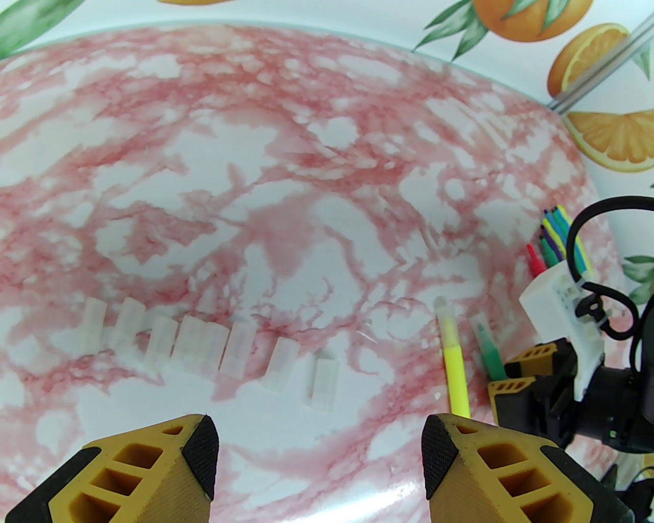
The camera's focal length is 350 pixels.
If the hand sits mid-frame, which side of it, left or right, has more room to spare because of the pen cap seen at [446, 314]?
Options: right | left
left
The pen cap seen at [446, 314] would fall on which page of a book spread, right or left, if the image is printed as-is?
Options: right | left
right
